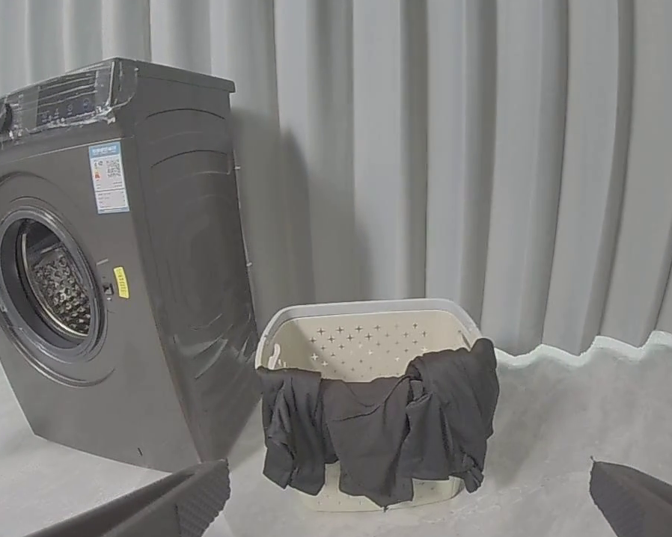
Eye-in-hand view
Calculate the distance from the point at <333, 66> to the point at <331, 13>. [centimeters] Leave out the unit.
14.5
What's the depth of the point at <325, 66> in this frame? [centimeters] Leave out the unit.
97.8
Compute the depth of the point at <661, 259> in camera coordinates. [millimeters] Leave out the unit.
943
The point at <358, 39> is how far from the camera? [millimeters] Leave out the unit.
984
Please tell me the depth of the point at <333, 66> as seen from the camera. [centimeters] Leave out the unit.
98.9
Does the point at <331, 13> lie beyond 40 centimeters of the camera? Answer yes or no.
yes
